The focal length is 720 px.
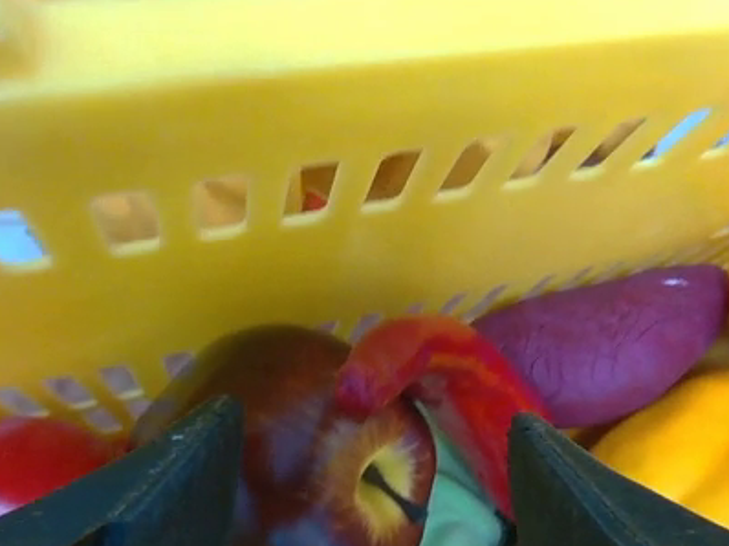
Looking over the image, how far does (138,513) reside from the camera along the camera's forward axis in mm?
85

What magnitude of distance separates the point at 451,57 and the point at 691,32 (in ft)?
0.13

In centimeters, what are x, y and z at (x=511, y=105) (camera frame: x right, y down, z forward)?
(2.4, -2.7, 11.7)

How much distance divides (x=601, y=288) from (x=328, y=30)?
0.570 feet

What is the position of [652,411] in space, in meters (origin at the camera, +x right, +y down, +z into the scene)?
(0.096, 0.046, 0.234)

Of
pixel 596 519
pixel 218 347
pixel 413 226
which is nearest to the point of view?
pixel 596 519

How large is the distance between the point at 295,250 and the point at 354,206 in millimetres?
20

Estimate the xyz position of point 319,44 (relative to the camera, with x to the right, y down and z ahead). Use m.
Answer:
(-0.006, -0.029, 0.096)

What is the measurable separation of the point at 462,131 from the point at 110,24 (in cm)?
5.7

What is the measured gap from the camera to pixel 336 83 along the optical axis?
9.9cm

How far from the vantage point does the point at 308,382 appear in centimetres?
16.3

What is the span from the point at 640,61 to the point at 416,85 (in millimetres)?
38

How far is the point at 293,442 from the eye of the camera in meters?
0.15

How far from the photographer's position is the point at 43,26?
87 millimetres

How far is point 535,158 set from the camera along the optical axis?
142 millimetres

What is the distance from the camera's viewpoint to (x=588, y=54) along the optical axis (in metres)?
0.11

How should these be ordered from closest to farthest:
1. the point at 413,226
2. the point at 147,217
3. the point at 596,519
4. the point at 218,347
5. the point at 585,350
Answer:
1. the point at 596,519
2. the point at 147,217
3. the point at 413,226
4. the point at 218,347
5. the point at 585,350

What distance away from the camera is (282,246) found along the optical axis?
0.479 ft

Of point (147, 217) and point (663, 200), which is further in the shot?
point (663, 200)

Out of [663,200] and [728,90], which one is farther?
[663,200]

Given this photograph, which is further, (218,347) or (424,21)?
(218,347)

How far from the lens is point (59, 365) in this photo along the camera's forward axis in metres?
0.18

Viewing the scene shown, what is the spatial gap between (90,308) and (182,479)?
0.200 feet
